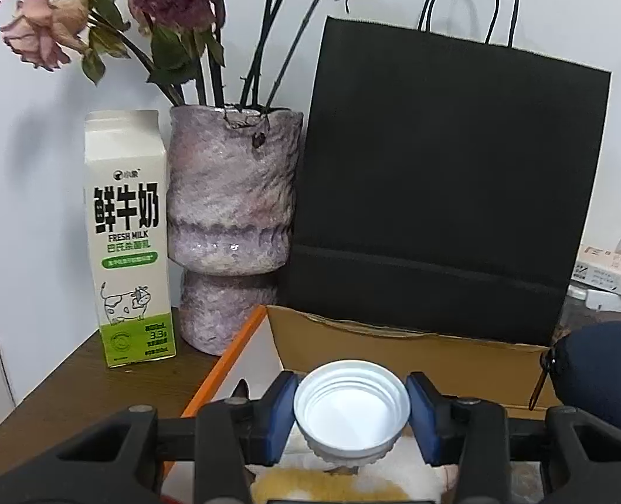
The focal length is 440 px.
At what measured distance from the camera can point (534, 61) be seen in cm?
30.1

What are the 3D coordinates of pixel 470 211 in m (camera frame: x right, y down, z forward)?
(0.132, -0.035, 0.347)

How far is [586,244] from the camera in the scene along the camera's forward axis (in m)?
0.445

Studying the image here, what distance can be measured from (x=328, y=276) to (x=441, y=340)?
114 millimetres

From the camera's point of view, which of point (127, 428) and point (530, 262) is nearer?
point (127, 428)

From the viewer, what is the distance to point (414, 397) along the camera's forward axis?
0.424 ft

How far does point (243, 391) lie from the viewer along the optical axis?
0.310 metres

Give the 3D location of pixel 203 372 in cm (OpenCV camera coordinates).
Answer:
(-10.2, 11.2, 39.5)

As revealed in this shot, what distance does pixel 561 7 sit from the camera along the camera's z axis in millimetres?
369

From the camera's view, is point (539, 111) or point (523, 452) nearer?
point (523, 452)

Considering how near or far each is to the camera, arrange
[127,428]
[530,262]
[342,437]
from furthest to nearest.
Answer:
[530,262], [342,437], [127,428]

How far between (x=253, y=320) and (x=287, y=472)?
14.9cm

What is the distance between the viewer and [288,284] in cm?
39.0

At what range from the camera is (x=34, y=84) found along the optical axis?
19.25 inches

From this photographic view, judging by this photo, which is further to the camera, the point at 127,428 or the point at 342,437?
the point at 342,437

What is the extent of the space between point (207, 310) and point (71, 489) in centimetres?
35.9

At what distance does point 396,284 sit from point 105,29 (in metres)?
0.331

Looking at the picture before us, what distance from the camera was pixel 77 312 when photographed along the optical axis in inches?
22.88

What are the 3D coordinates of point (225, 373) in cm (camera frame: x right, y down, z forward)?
(-5.9, 8.2, 28.7)

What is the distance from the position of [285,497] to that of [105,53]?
1.135ft

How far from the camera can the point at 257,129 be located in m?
0.350

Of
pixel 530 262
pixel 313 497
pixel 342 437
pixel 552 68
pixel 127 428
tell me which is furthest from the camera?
pixel 530 262

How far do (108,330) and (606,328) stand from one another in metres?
0.383
